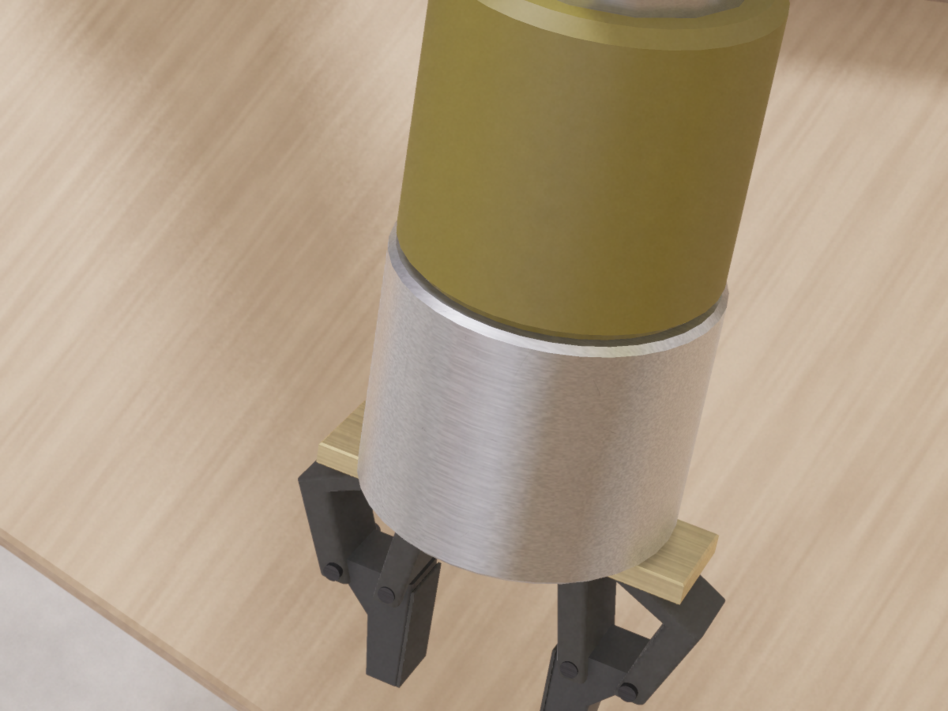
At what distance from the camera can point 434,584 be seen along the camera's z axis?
0.559m

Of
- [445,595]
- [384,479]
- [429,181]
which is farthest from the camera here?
[445,595]

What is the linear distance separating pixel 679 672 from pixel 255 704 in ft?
0.425

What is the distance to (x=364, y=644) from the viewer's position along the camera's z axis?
691mm

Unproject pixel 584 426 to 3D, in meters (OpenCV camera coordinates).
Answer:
(0.023, 0.015, 0.475)

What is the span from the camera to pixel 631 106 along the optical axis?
1.433ft

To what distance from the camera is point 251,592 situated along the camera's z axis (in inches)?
27.42

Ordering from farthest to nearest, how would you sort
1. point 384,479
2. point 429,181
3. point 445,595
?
point 445,595 > point 384,479 > point 429,181

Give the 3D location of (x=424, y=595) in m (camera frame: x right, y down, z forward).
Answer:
(-0.012, 0.059, 0.554)

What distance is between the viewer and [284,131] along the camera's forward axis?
74.7 cm

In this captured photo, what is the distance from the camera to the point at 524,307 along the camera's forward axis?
18.17 inches

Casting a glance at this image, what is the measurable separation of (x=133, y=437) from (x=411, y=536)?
0.763ft

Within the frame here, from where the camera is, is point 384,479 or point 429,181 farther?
point 384,479

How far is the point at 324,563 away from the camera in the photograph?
21.70 inches

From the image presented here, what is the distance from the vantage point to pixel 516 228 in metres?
0.454

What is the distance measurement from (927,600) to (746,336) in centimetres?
10.1

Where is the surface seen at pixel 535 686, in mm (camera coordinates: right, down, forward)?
(19, 101, 687)

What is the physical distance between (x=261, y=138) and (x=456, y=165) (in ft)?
0.981

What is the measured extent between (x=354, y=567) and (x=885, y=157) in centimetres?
28.0

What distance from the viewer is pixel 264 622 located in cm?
69.3

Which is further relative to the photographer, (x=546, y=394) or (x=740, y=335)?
(x=740, y=335)

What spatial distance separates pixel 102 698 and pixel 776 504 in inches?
37.28
